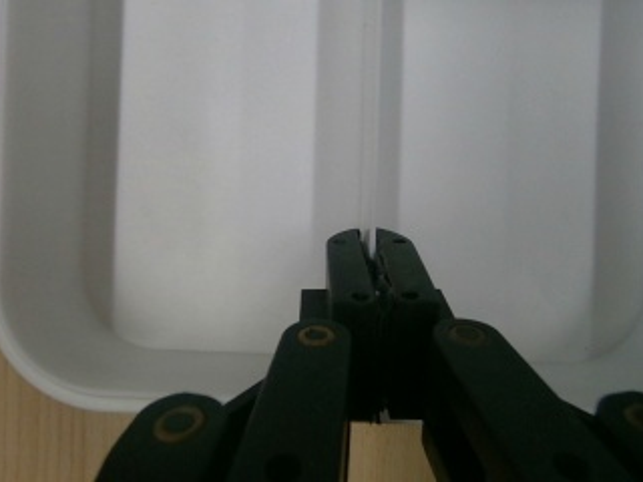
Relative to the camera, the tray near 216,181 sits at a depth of 7 inches.
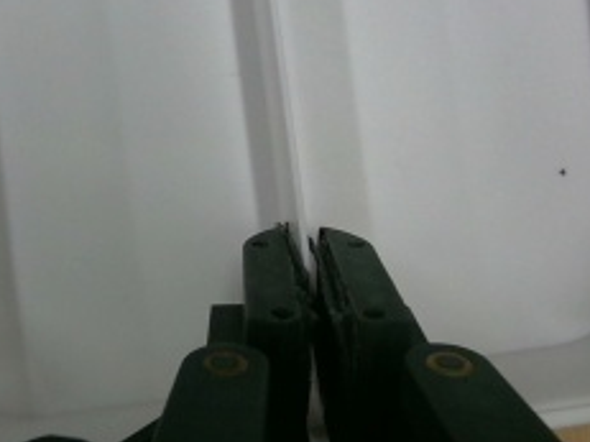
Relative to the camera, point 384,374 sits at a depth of 3 inches.
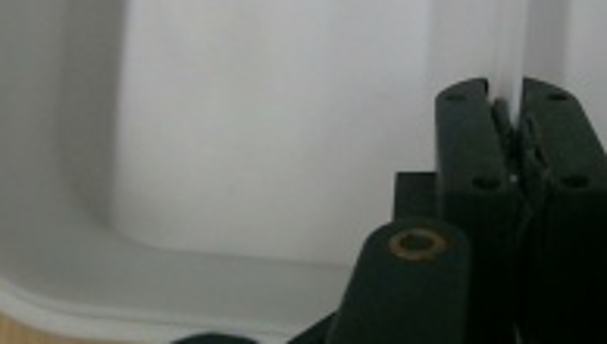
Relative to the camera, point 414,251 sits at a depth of 3 inches.
